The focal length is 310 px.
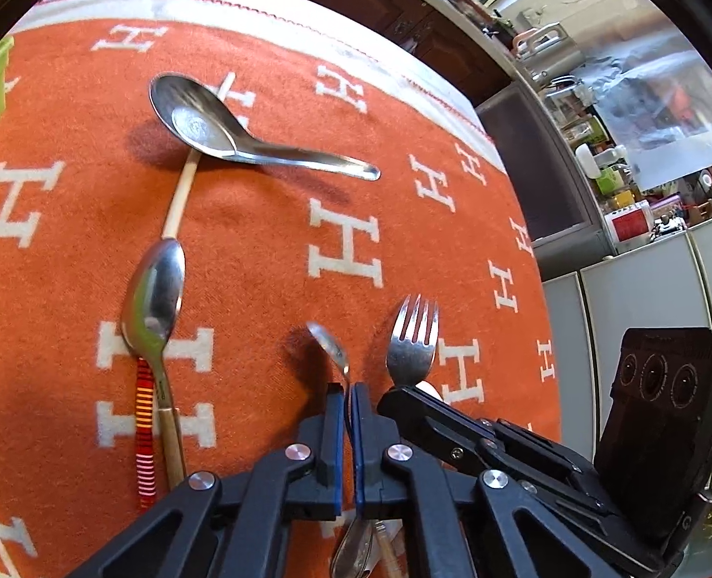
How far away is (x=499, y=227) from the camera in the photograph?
0.300 meters

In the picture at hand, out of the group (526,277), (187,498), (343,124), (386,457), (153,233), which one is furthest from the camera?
(526,277)

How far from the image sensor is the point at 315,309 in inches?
5.41

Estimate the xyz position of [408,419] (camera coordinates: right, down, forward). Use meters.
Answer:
(0.022, 0.054, 0.118)

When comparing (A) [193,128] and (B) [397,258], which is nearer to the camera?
(A) [193,128]

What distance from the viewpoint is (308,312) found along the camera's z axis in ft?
0.443

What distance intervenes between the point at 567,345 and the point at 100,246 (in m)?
0.780

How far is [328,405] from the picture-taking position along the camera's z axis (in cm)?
10.0

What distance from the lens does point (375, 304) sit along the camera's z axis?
160 millimetres

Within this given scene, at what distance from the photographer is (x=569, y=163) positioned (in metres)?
0.615

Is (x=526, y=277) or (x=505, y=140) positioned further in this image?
(x=505, y=140)

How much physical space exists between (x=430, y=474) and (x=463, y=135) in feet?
1.249

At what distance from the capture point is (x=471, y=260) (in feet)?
0.775

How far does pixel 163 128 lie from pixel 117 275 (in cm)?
8.1

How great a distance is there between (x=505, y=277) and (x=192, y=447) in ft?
0.919

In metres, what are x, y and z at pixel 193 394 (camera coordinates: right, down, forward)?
(-0.059, 0.037, 0.095)

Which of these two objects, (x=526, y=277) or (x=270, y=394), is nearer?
(x=270, y=394)

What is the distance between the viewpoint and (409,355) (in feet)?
0.440

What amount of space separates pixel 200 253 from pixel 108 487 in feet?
0.325

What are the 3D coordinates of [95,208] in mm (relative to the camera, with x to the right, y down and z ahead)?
(-105, -36, 89)

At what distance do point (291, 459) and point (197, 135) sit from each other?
0.134m

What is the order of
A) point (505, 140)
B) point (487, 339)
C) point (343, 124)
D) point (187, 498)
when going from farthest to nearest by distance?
point (505, 140) > point (487, 339) > point (343, 124) > point (187, 498)

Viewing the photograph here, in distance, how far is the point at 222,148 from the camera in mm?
125
